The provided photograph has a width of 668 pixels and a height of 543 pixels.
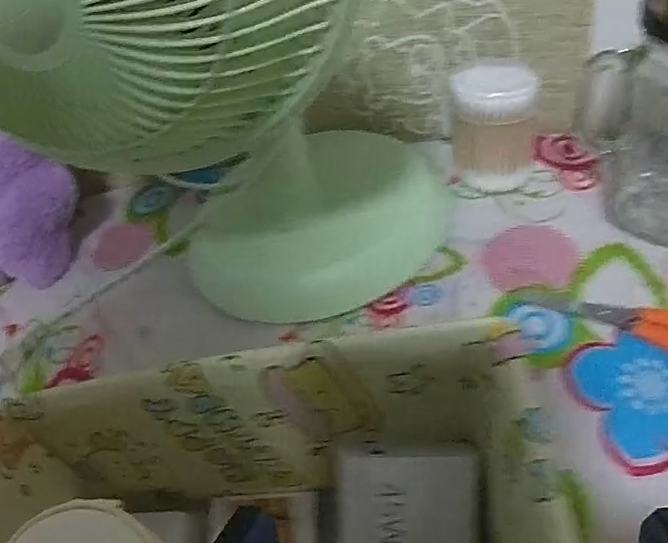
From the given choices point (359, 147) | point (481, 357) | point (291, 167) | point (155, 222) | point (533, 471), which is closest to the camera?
point (533, 471)

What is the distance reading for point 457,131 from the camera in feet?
1.162

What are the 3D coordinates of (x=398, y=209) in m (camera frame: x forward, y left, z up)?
(0.341, -0.038, 0.037)

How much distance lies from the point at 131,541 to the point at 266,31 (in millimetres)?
152

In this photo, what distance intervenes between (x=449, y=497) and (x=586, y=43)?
335mm

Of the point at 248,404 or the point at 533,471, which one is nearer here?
the point at 533,471

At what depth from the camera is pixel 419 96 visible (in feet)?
1.348

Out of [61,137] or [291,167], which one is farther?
[291,167]

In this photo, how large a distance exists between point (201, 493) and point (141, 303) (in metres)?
0.175

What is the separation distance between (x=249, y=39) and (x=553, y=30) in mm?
272

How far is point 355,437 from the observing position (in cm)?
19.5

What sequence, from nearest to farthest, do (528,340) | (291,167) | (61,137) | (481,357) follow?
(481,357), (61,137), (528,340), (291,167)

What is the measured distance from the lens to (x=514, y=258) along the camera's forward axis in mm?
318

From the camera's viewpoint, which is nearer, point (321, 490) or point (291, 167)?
point (321, 490)

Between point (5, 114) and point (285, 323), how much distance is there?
0.189 meters

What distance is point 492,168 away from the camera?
358 mm

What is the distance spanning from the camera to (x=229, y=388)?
182mm

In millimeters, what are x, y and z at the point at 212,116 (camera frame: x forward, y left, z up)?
(206, 47, 58)

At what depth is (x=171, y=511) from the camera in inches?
8.96

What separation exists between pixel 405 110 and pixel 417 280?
0.530 feet

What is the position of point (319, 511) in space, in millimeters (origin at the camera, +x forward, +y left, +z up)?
(214, 8, -94)

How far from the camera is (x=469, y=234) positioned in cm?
33.8

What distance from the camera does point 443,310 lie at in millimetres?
300
